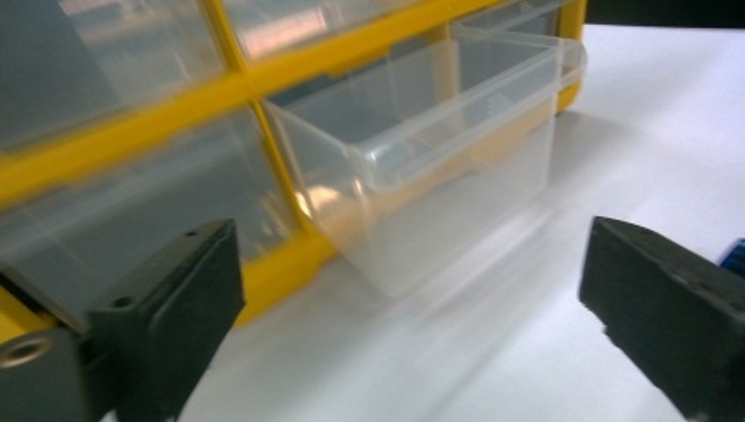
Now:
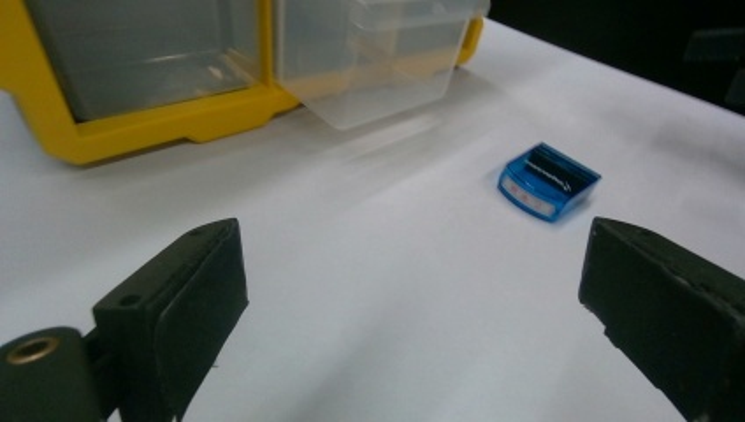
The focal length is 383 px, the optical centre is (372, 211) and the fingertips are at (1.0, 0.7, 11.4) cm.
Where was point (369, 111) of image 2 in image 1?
[432, 258]
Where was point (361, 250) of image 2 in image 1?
out of view
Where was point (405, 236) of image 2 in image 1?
out of view
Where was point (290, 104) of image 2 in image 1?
[333, 251]
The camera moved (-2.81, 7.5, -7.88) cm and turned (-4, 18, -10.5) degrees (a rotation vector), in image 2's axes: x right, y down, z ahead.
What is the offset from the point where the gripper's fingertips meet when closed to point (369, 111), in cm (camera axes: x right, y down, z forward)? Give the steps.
In image 1: (432, 258)
Lens distortion: small
Corrected for the turn = (432, 258) rotated by (4, -18, 10.5) degrees = (304, 230)
Shift in y = 230 − 111 = 119 px
Pixels from centre = 230 − 211 = 19 px
Depth = (focal length × move down − pixels from centre × move ahead) ÷ shift = (383 × 7.5 − 19 × (-7.88)) ÷ 119 = (2872.5 − (-149.72)) ÷ 119 = 3022.22 ÷ 119 = 25.4 cm
Right of the camera = (x − centre x) × depth ÷ focal length = (369 − 372) × 25.4 ÷ 383 = -0.2 cm
Down from the camera = (y − centre y) × depth ÷ focal length = (111 − 211) × 25.4 ÷ 383 = -6.6 cm
Offset = (right, down, depth) − fingertips = (-0.2, -6.6, 25.4) − (1.0, 0.7, 11.4) = (-1.2, -7.3, 14.0) cm
Between the fingers? no
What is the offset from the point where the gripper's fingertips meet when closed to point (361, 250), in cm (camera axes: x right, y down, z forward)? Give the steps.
In image 1: out of view, so can't triangulate
Depth by eye ≈ 20.9 cm
Right of the camera = (x − centre x) × depth ÷ focal length = (361 − 372) × 20.9 ÷ 383 = -0.6 cm
Down from the camera = (y − centre y) × depth ÷ focal length = (250 − 211) × 20.9 ÷ 383 = 2.1 cm
Offset = (right, down, depth) − fingertips = (-0.6, 2.1, 20.9) − (1.0, 0.7, 11.4) = (-1.6, 1.4, 9.5) cm
Between the fingers? no
